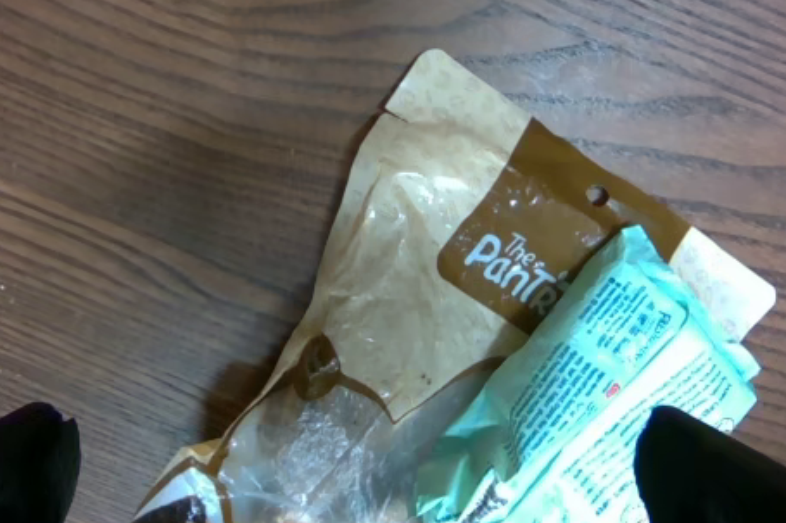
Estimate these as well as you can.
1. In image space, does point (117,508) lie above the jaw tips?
no
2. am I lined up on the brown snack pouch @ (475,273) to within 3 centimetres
no
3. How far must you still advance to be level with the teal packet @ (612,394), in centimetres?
6.3 centimetres
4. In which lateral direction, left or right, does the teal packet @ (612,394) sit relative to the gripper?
right
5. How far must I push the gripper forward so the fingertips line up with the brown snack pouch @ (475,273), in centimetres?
9.2 centimetres
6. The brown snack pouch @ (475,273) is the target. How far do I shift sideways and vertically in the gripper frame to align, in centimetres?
4.7 centimetres to the right and 2.1 centimetres down
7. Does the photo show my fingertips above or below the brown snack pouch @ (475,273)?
below
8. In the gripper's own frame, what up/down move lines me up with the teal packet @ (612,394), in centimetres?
4.7 centimetres down
